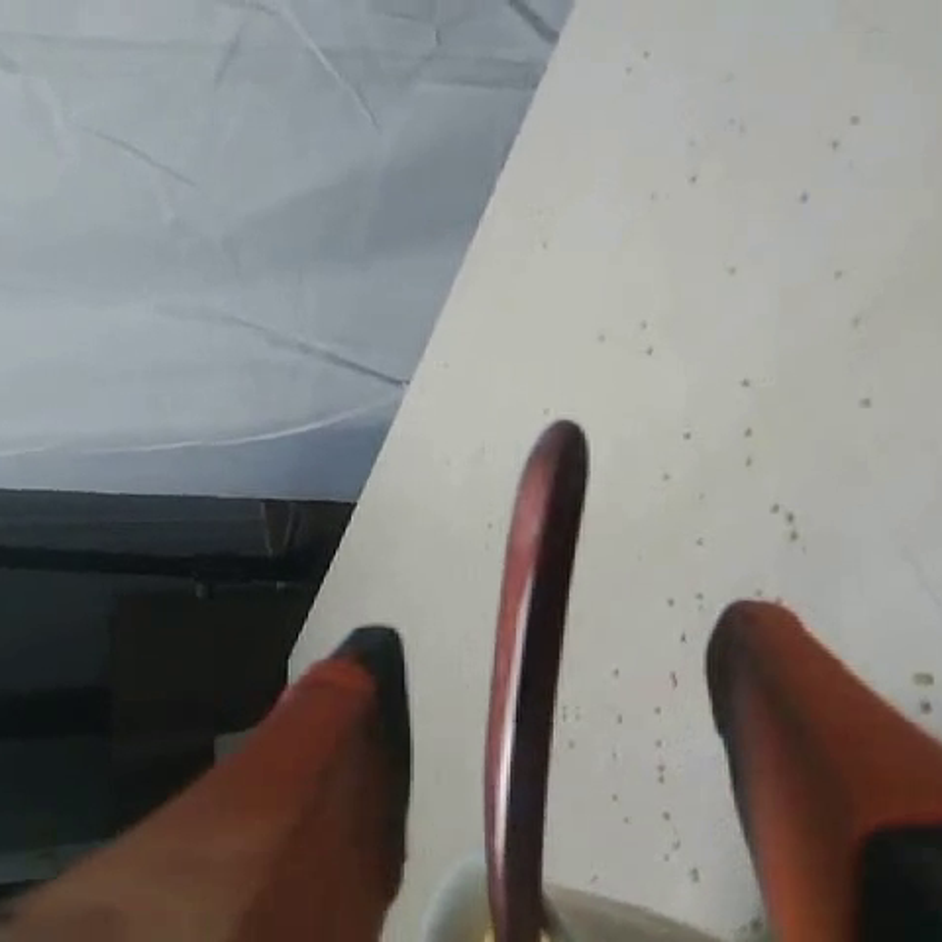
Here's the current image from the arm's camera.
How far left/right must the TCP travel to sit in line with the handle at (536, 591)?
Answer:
Left 4 millimeters
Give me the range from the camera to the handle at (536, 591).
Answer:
Approx. 97 millimeters
